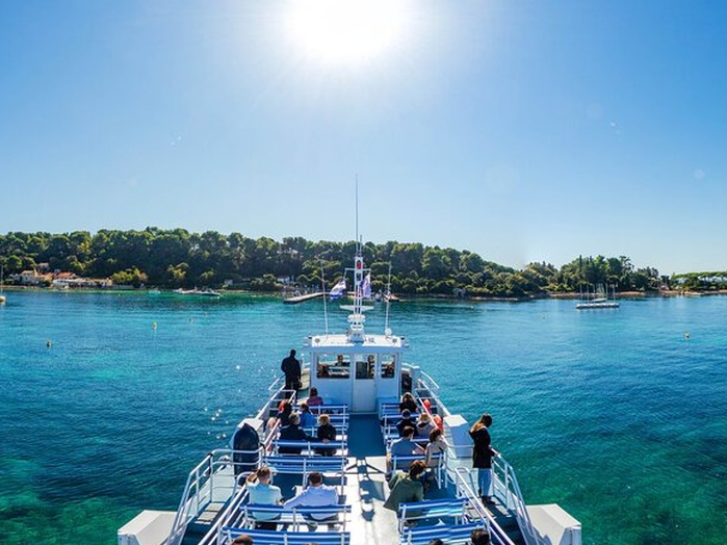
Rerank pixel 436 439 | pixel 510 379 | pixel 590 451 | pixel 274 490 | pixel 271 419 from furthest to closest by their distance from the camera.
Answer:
pixel 510 379
pixel 590 451
pixel 271 419
pixel 436 439
pixel 274 490

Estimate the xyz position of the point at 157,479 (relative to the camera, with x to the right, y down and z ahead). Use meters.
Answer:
(-8.00, 8.11, 19.04)

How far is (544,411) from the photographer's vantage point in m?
29.0

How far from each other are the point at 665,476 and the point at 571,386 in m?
17.2

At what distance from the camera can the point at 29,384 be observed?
116 feet

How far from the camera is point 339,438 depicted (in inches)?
521

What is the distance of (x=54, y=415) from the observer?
27782mm

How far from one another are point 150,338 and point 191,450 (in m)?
41.7

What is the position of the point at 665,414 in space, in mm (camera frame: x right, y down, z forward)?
(18290, 8640, 28513)

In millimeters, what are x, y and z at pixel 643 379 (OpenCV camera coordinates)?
(23084, 8839, 38861)

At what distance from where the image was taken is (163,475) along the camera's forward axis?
1945 centimetres

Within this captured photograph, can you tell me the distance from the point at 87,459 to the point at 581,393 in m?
30.1

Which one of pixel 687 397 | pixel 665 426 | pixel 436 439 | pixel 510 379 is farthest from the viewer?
pixel 510 379

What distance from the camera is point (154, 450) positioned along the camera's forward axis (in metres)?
22.2

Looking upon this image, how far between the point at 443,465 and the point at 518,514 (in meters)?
1.84

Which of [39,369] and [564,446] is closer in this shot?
[564,446]

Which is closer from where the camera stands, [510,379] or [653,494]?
[653,494]

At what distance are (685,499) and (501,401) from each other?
46.2ft

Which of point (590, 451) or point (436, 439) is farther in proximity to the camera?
point (590, 451)

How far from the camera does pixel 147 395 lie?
32280 millimetres

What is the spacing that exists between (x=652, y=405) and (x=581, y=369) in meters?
12.3

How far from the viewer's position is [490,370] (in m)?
42.0

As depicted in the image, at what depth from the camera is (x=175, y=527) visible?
8763mm
